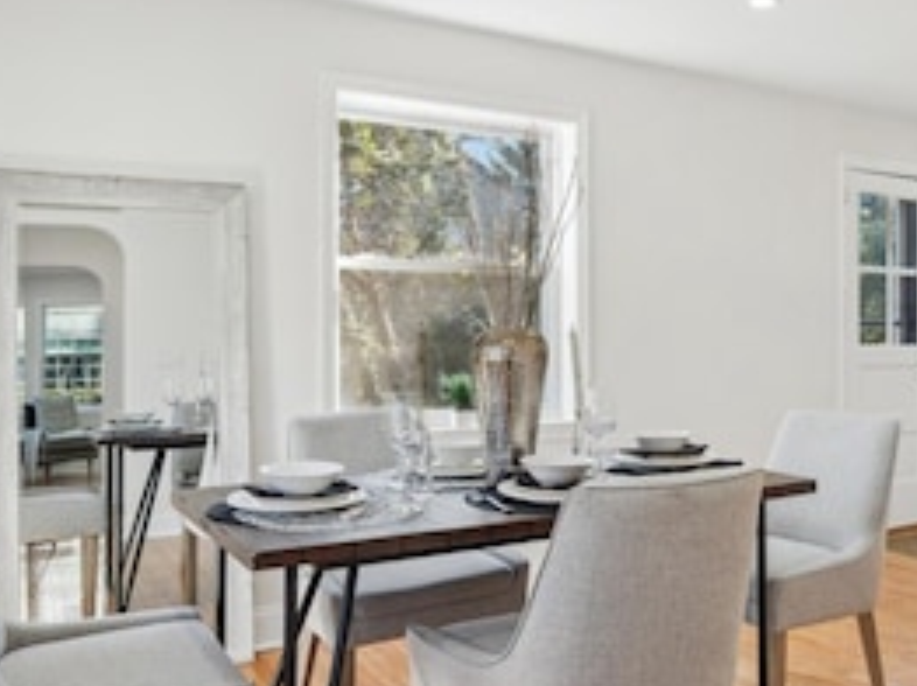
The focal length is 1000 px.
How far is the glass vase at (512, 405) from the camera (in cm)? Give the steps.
Edges: (500, 330), (500, 478)
True size: about 37.5 cm
Apparent size = 478 - 330 = 148 px
Distance = focal length * true size / apparent size = 1000 * 37.5 / 148 = 253.4 cm
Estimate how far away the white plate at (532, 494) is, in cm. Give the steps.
Edges: (490, 488), (566, 500)
True size: about 17.3 cm
Apparent size = sqrt((566 - 490)^2 + (500 - 488)^2) = 77 px
Distance = focal length * true size / apparent size = 1000 * 17.3 / 77 = 224.7 cm
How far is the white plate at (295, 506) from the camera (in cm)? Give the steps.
Edges: (224, 503), (364, 503)
True size: about 28.6 cm
Apparent size = 364 - 224 = 140 px
Distance = focal length * true size / apparent size = 1000 * 28.6 / 140 = 204.3 cm
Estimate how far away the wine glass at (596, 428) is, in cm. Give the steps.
Edges: (601, 394), (591, 465)
True size: about 19.1 cm
Apparent size = sqrt((601 - 591)^2 + (465 - 394)^2) = 72 px
Distance = focal length * true size / apparent size = 1000 * 19.1 / 72 = 265.3 cm
